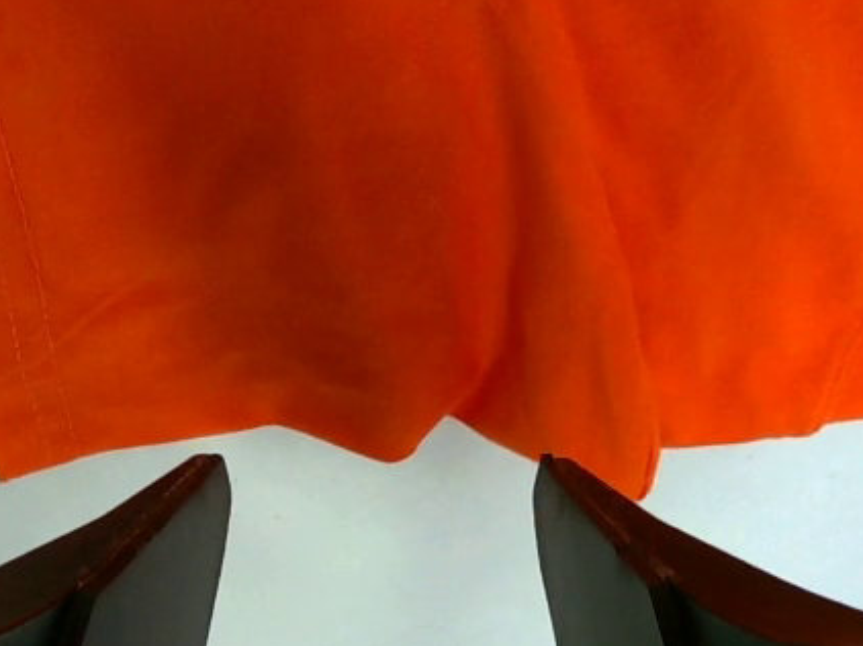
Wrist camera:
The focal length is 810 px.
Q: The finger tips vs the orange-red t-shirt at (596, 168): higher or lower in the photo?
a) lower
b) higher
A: a
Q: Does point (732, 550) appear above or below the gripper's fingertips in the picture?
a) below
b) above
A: a
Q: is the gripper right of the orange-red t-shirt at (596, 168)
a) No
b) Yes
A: a
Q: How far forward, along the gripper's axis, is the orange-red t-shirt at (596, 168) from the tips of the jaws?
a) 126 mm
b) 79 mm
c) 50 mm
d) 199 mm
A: c
